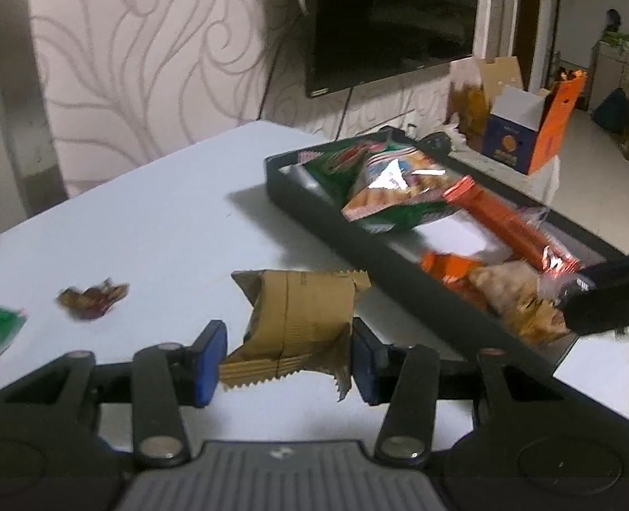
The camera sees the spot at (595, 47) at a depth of 366.1 centimetres.
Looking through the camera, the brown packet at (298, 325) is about 13.2 centimetres away.
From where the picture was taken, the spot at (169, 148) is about 60.9 centimetres away.
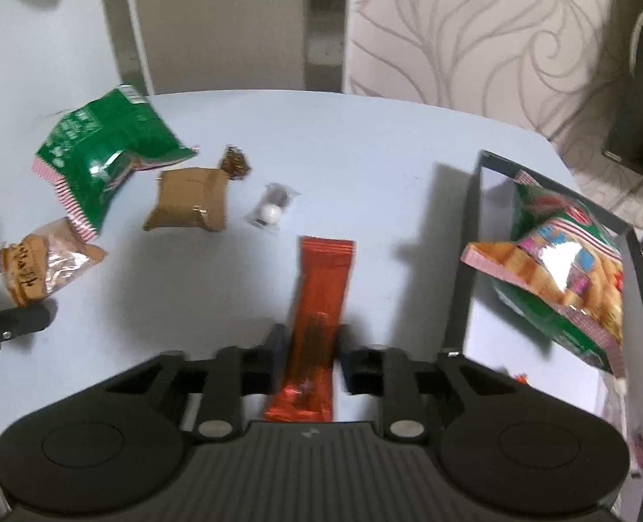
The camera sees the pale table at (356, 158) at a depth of 27.4 centimetres.
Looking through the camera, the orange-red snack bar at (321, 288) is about 17.0 centimetres away.
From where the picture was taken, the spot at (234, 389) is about 7.1 centimetres away.
